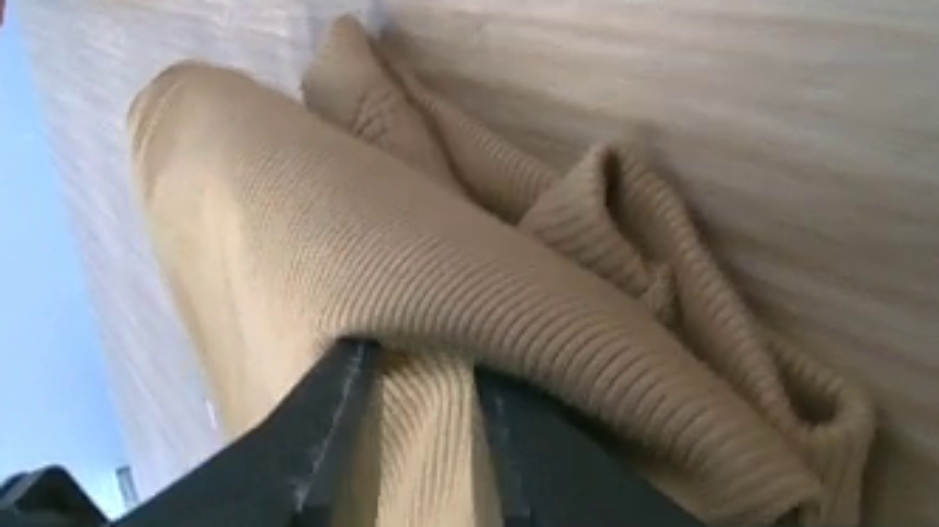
how much further forward from the fingertips to the ribbed cloth at 370,212
Reply in plain English. 14 millimeters in the pointing direction.
To get my fingers lined up with the ribbed cloth at 370,212, which way and how far do I move sideways? Reply in plain English. Should be 7 millimeters to the left.
